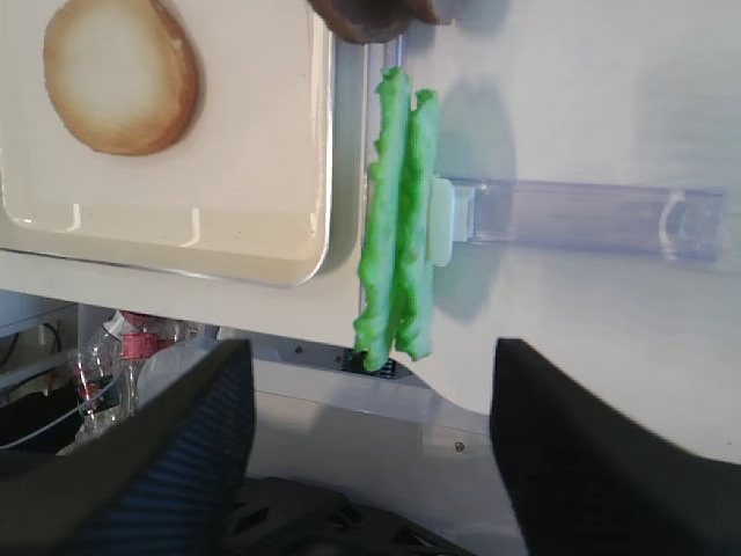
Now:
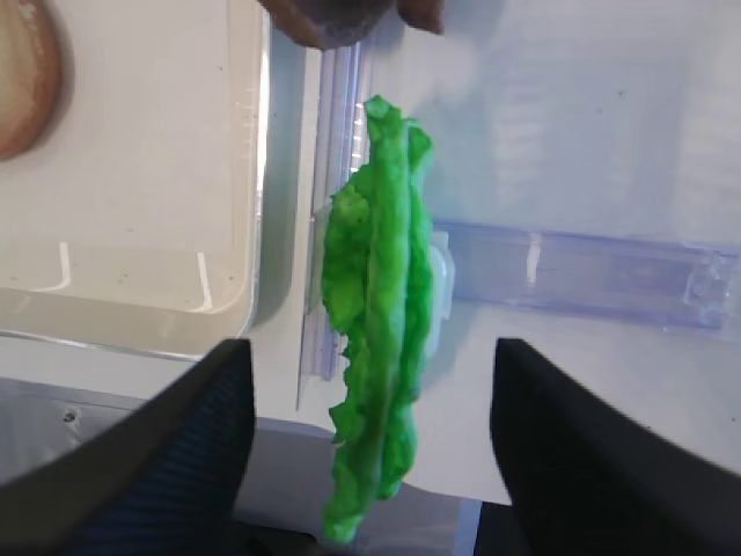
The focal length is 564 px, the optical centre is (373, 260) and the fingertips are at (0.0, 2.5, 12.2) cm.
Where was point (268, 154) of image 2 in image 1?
[334, 136]
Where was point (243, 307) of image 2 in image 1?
[318, 254]
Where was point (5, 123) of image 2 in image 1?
[161, 121]
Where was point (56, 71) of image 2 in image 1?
[194, 85]
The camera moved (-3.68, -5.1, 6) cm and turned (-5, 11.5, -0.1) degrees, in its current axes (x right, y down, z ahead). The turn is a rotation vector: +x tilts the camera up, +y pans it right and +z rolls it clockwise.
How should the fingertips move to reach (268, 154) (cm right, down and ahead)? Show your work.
In image 1: (334, 136)
Lens distortion: small
Corrected for the turn = (334, 136) rotated by (5, -11.5, 0.1) degrees = (215, 77)
Shift in y = 77 - 154 = -77 px
Pixels from centre = 77 - 260 = -183 px
Depth = (focal length * move down - pixels from centre * move ahead) / shift = (564 * (-5.1) - (-183) * 6) / (-77) = (-2876.4 - (-1098)) / (-77) = -1778.4 / (-77) = 23.1 cm
Right of the camera = (x - centre x) * depth / focal length = (268 - 373) * 23.1 / 564 = -4.3 cm
Down from the camera = (y - centre y) * depth / focal length = (154 - 260) * 23.1 / 564 = -4.3 cm
From the fingertips = (right, down, depth) - fingertips = (-4.3, -4.3, 23.1) - (0.0, 2.5, 12.2) = (-4.3, -6.8, 10.9) cm
Would closing now pinch that exact spot? no
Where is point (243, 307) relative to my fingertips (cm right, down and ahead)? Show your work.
In image 1: (318, 254)
Lens distortion: small
Corrected for the turn = (318, 254) rotated by (5, -11.5, 0.1) degrees = (199, 203)
Shift in y = 203 - 307 = -104 px
Pixels from centre = 203 - 260 = -57 px
Depth = (focal length * move down - pixels from centre * move ahead) / shift = (564 * (-5.1) - (-57) * 6) / (-104) = (-2876.4 - (-342)) / (-104) = -2534.4 / (-104) = 24.4 cm
Right of the camera = (x - centre x) * depth / focal length = (243 - 373) * 24.4 / 564 = -5.6 cm
Down from the camera = (y - centre y) * depth / focal length = (307 - 260) * 24.4 / 564 = 2.0 cm
From the fingertips = (right, down, depth) - fingertips = (-5.6, 2.0, 24.4) - (0.0, 2.5, 12.2) = (-5.6, -0.5, 12.2) cm
Would closing now pinch that exact spot? no
